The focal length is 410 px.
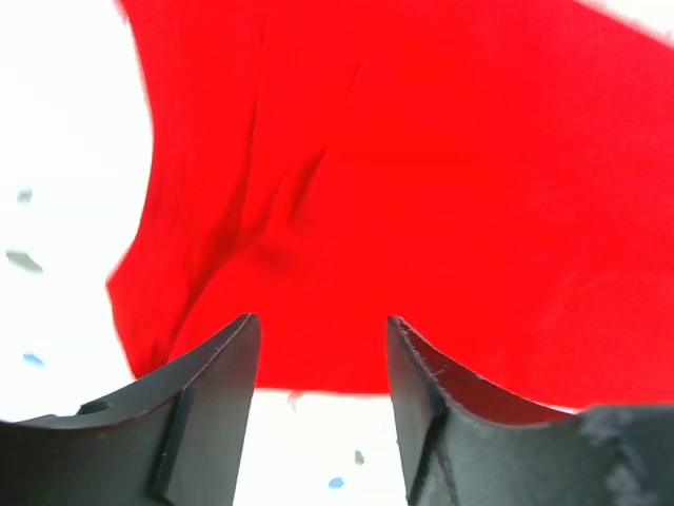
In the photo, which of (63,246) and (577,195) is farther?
(577,195)

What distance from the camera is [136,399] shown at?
0.076 meters

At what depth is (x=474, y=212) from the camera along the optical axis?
0.757 feet

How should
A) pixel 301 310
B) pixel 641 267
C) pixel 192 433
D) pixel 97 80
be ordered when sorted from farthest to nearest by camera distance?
pixel 641 267, pixel 301 310, pixel 97 80, pixel 192 433

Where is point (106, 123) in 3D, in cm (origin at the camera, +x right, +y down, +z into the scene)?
(-11.2, -6.2, 19.1)

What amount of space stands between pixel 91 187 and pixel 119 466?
183 millimetres

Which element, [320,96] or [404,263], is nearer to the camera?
[320,96]

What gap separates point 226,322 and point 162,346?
1.48 inches

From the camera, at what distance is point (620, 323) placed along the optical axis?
0.287 metres

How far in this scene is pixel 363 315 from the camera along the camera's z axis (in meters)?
0.241

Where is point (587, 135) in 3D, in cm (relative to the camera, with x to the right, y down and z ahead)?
(14.0, -6.9, 23.3)

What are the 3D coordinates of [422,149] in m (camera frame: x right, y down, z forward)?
(0.042, -0.057, 0.217)

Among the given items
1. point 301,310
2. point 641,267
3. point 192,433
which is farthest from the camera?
point 641,267

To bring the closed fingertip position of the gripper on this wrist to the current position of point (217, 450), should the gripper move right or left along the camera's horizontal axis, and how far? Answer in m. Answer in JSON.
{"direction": "left", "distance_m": 0.021}

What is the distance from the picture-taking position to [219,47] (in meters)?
0.185

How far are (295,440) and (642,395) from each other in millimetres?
261

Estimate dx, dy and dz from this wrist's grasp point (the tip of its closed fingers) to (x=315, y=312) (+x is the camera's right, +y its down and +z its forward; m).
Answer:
(-0.008, 0.007, 0.085)

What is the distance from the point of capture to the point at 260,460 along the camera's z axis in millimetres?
267

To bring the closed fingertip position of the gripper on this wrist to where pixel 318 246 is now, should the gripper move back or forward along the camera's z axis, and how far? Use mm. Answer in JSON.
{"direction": "forward", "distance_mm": 71}

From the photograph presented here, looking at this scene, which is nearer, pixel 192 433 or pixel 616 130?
pixel 192 433

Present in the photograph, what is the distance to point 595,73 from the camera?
8.80 inches

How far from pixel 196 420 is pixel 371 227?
155 millimetres

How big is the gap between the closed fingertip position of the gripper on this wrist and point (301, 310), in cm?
8.4

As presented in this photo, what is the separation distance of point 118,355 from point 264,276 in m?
0.095

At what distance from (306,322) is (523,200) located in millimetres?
143

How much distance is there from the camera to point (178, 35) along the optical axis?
18.1 cm

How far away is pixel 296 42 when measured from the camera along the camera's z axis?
0.621 ft
